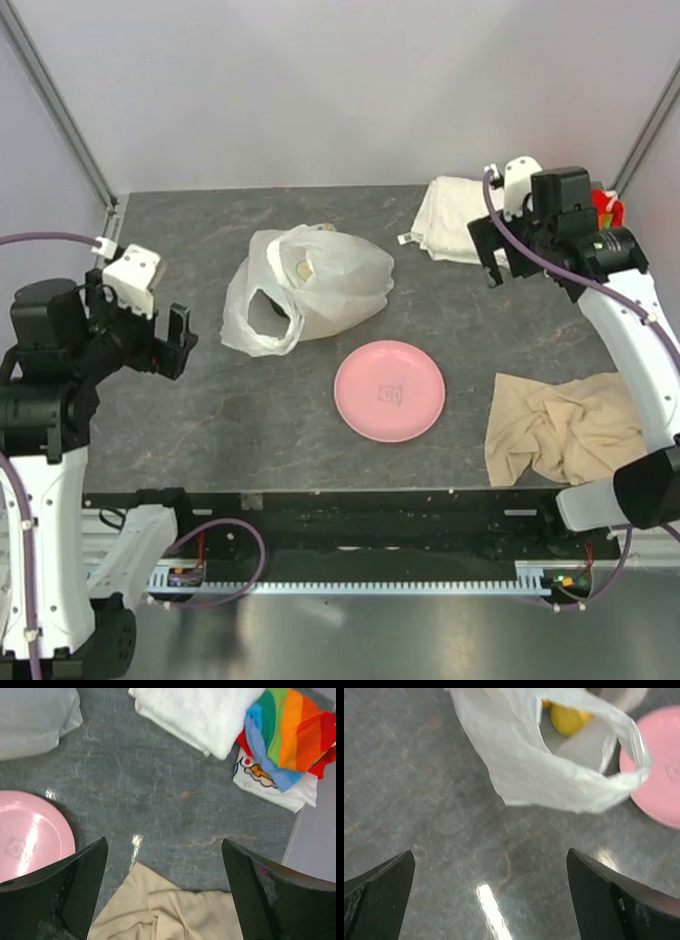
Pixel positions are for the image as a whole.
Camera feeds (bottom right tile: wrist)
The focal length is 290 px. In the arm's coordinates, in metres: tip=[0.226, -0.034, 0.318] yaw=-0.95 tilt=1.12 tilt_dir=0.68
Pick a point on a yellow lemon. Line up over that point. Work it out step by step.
Yellow lemon: pixel (570, 718)
Spot straight below the gripper: (515, 875)
Gap right in the image ≈ 0.094 m
Gap up in the image ≈ 0.238 m
Image right, in the arm's axes = (cos(yaw), sin(yaw)) = (cos(-0.95), sin(-0.95)) = (0.582, -0.813)
Image up, in the arm's axes = (-sin(yaw), cos(yaw)) = (0.813, 0.582)
Move = gap right × image right + gap up × image up = 0.094 × (0.582, -0.813) + 0.238 × (0.813, 0.582) = (0.248, 0.062) m
Target = tip + move = (0.226, -0.034) + (0.248, 0.062) = (0.474, 0.028) m
Length of the move = √(0.248² + 0.062²) = 0.256 m
Lined up already (within 0.02 m)? 0.256 ≥ 0.02, so no
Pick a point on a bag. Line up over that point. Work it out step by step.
Bag: pixel (539, 752)
Spot straight below the gripper: (515, 875)
Gap right in the image ≈ 0.033 m
Gap up in the image ≈ 0.098 m
Image right, in the arm's axes = (cos(yaw), sin(yaw)) = (cos(-0.95), sin(-0.95)) = (0.582, -0.813)
Image up, in the arm's axes = (-sin(yaw), cos(yaw)) = (0.813, 0.582)
Move = gap right × image right + gap up × image up = 0.033 × (0.582, -0.813) + 0.098 × (0.813, 0.582) = (0.099, 0.030) m
Target = tip + move = (0.226, -0.034) + (0.099, 0.030) = (0.325, -0.004) m
Length of the move = √(0.099² + 0.030²) = 0.103 m
Lined up already (within 0.02 m)? 0.103 ≥ 0.02, so no
